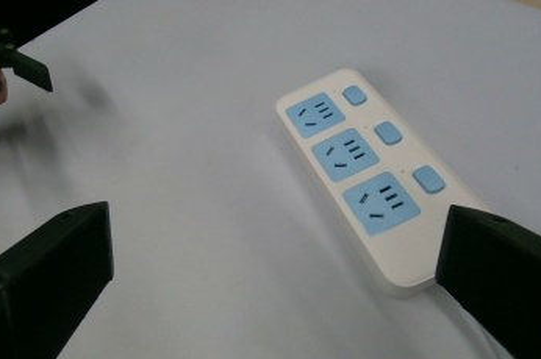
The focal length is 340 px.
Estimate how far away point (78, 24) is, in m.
0.477
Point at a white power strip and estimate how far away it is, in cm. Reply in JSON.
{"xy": [391, 188], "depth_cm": 20.8}
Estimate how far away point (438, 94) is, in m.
0.267
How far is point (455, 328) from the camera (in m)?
0.187
